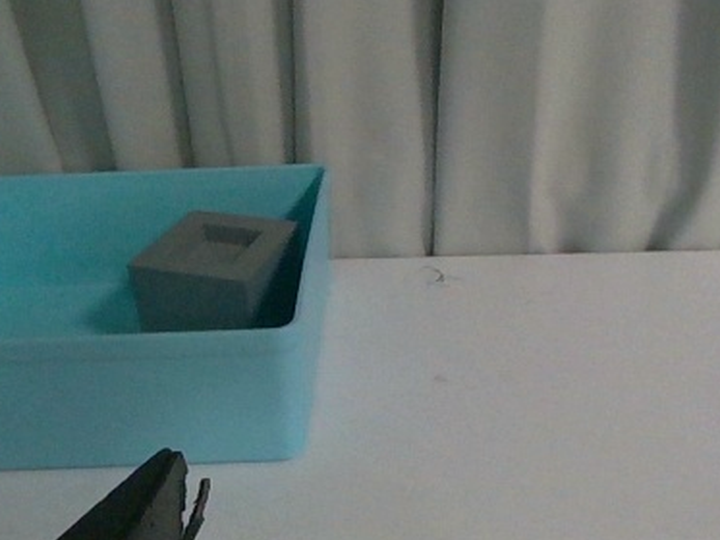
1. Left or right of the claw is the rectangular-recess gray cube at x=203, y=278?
left
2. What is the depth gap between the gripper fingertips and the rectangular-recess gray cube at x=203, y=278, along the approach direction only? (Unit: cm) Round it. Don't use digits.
thirty-six centimetres
